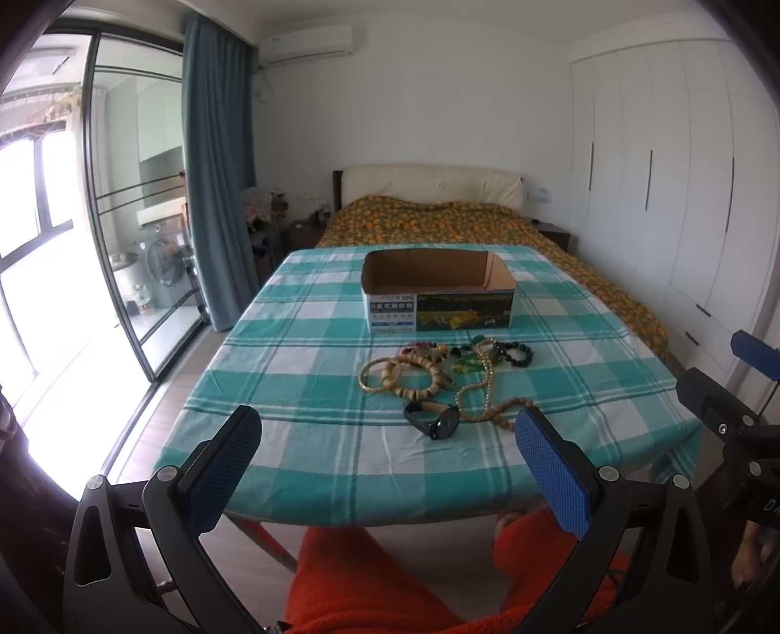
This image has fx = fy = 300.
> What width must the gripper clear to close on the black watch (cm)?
6.9
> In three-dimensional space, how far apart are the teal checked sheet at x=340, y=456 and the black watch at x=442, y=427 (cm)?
12.8
